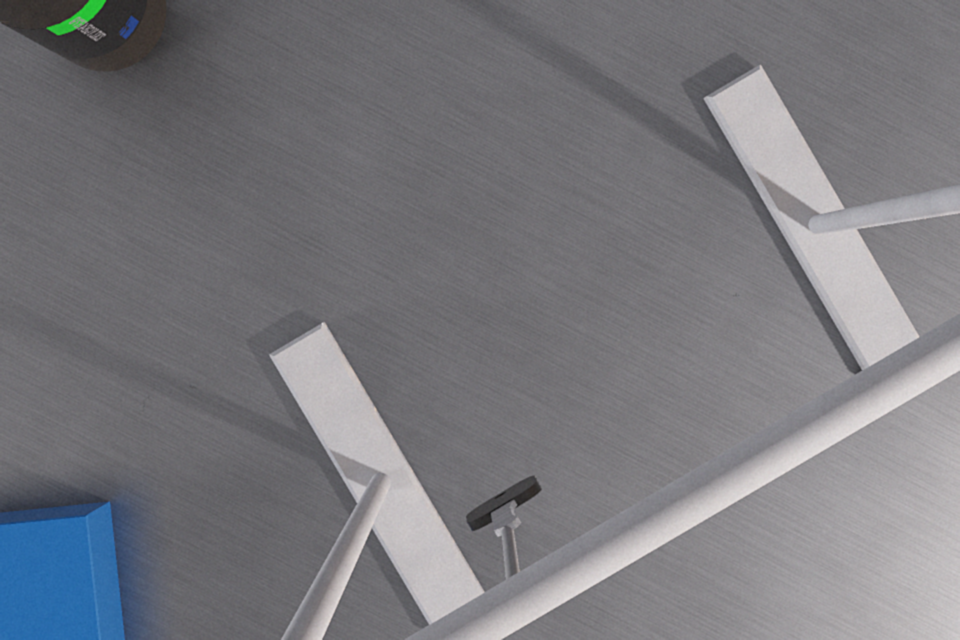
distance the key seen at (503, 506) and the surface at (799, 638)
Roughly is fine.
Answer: around 362 millimetres
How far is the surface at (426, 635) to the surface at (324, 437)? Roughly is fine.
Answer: around 417 millimetres
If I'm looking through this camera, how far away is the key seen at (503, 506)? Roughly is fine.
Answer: around 393 millimetres
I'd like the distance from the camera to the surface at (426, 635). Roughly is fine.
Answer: around 279 millimetres
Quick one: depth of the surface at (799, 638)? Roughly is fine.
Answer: around 705 millimetres
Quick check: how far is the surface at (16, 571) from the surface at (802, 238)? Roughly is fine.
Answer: around 399 millimetres
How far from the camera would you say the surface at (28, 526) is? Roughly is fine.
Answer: around 662 millimetres
